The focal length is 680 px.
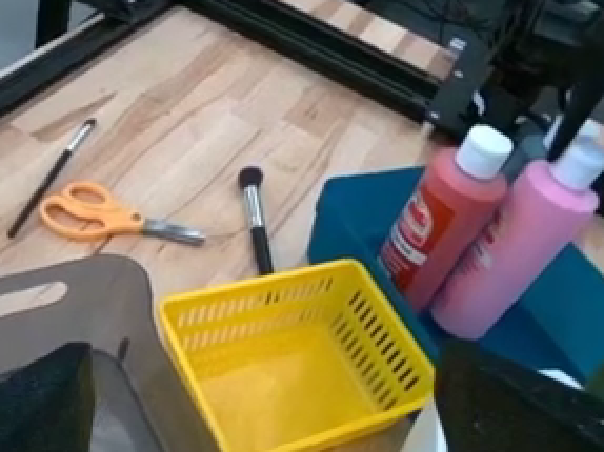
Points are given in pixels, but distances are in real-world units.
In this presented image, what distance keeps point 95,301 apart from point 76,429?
322 millimetres

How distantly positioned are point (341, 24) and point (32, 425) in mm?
832

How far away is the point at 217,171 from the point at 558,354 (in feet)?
1.033

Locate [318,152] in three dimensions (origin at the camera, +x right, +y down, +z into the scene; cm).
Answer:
(1.3, -6.9, 65.6)

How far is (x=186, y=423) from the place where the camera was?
1.226ft

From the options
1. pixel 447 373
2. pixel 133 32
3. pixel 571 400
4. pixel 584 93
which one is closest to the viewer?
pixel 571 400

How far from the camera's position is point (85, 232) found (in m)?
0.489

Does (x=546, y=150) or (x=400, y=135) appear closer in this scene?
(x=546, y=150)

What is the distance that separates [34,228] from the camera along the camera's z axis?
480 millimetres

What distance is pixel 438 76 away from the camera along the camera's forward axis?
79.3 centimetres

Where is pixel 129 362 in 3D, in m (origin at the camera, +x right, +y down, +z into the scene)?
(-0.110, 0.087, 0.418)

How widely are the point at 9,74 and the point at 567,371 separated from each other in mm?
522

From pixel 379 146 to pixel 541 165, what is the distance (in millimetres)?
259

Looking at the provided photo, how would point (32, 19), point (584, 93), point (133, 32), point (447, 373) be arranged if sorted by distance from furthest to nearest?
point (32, 19) → point (133, 32) → point (584, 93) → point (447, 373)

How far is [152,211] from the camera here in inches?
20.92

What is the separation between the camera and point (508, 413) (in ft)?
0.291

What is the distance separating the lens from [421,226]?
1.519 feet

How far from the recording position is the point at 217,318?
438 mm

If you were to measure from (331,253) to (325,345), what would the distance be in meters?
0.070

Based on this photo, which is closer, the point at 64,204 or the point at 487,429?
the point at 487,429

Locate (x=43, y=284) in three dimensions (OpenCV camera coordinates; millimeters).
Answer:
(-146, 33, 368)

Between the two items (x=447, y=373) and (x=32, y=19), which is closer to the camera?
(x=447, y=373)

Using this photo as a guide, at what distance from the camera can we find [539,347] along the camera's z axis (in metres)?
0.565
